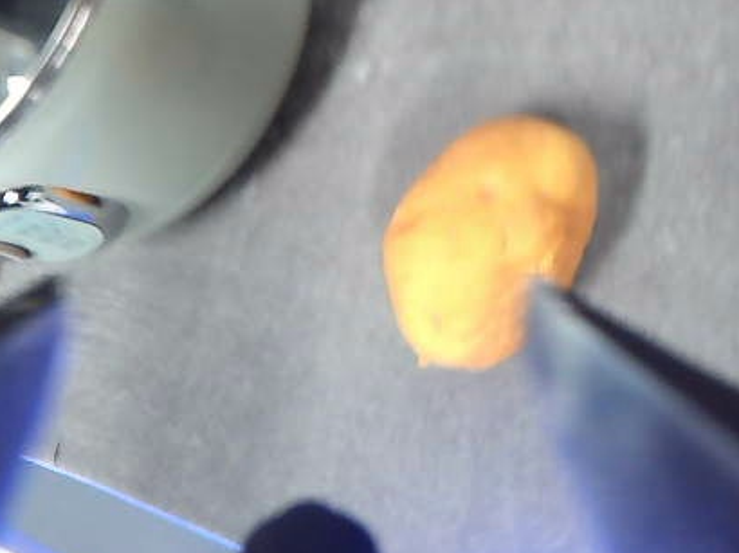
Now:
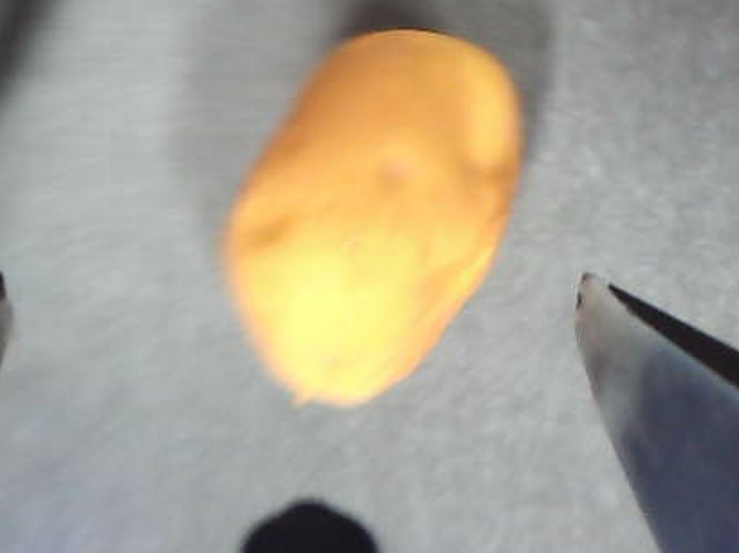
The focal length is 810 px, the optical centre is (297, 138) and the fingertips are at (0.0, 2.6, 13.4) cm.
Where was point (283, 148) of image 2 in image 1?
[424, 177]
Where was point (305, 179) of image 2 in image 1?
[431, 192]
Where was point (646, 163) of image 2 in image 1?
[712, 245]
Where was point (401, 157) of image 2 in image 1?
[494, 181]
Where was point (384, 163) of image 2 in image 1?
[483, 183]
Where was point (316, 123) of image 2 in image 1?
[446, 162]
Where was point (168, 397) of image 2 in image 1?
[344, 376]
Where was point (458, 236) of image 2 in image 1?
[525, 237]
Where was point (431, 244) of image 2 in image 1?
[507, 240]
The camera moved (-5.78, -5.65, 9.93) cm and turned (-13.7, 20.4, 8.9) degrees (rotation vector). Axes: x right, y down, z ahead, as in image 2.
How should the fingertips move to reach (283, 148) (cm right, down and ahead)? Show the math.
In image 1: (424, 177)
Lens distortion: small
With the camera's turn undone = (424, 177) rotated by (13.7, -20.4, -8.9) degrees = (121, -18)
Shift in y = -18 - 148 = -166 px
Pixels from centre = -18 - 138 = -156 px
Depth = (focal length * move down - pixels from centre * move ahead) / shift = (810 * (-5.65) - (-156) * 9.93) / (-166) = (-4576.5 - (-1549.08)) / (-166) = -3027.42 / (-166) = 18.2 cm
Right of the camera = (x - centre x) * depth / focal length = (283 - 297) * 18.2 / 810 = -0.3 cm
Down from the camera = (y - centre y) * depth / focal length = (148 - 138) * 18.2 / 810 = 0.2 cm
Offset = (right, down, depth) - fingertips = (-0.3, 0.2, 18.2) - (0.0, 2.6, 13.4) = (-0.3, -2.4, 4.8) cm
Between the fingers? no
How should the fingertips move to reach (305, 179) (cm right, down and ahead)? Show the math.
In image 1: (431, 192)
Lens distortion: small
With the camera's turn undone = (431, 192) rotated by (13.7, -20.4, -8.9) degrees = (130, -4)
Shift in y = -4 - 179 = -183 px
Pixels from centre = -4 - 138 = -142 px
Depth = (focal length * move down - pixels from centre * move ahead) / shift = (810 * (-5.65) - (-142) * 9.93) / (-183) = (-4576.5 - (-1410.06)) / (-183) = -3166.44 / (-183) = 17.3 cm
Right of the camera = (x - centre x) * depth / focal length = (305 - 297) * 17.3 / 810 = 0.2 cm
Down from the camera = (y - centre y) * depth / focal length = (179 - 138) * 17.3 / 810 = 0.9 cm
Offset = (right, down, depth) - fingertips = (0.2, 0.9, 17.3) - (0.0, 2.6, 13.4) = (0.2, -1.7, 3.9) cm
Between the fingers? no
